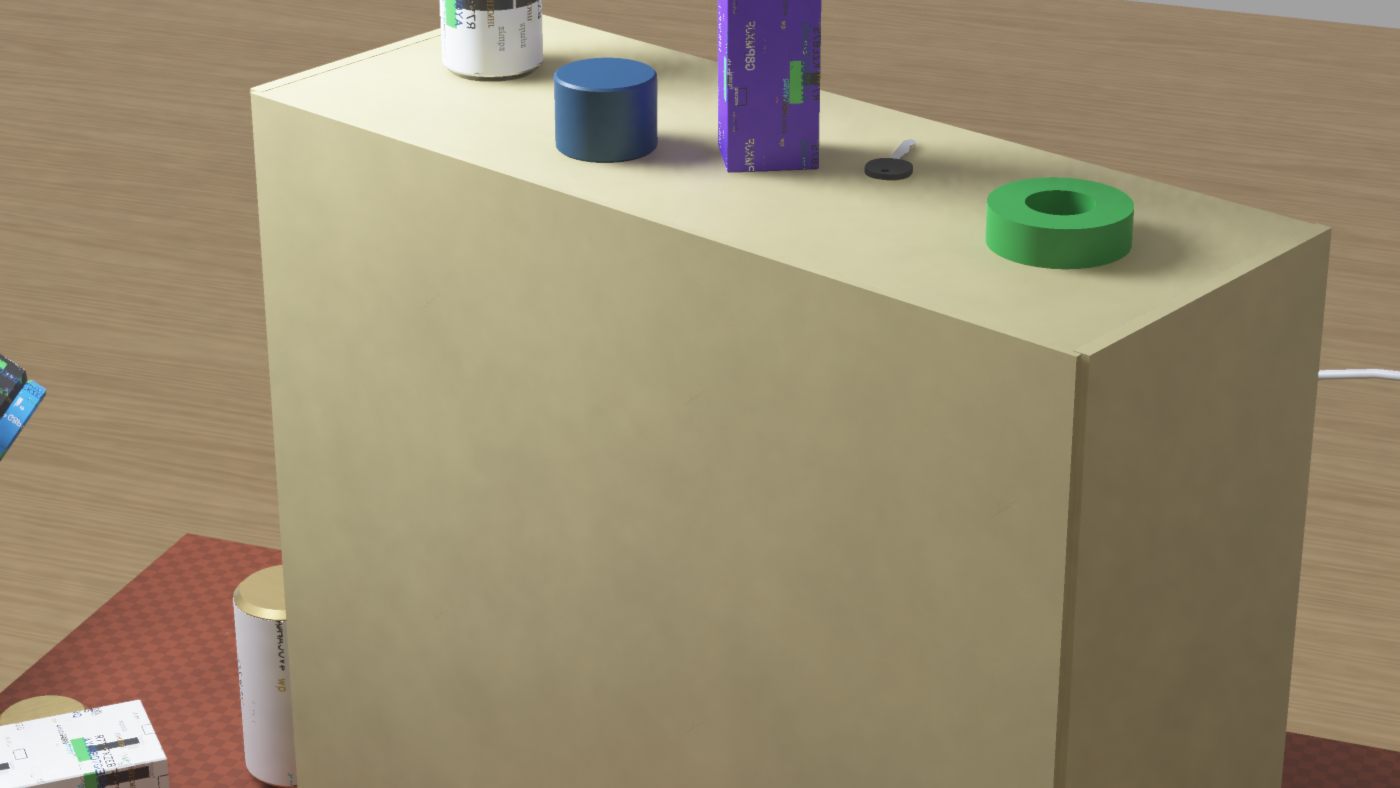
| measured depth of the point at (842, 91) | 5.6 m. |
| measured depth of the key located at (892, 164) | 1.4 m. |
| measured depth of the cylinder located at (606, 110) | 1.4 m. |
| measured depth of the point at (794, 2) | 1.4 m. |
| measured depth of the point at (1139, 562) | 1.3 m. |
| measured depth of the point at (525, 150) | 1.5 m. |
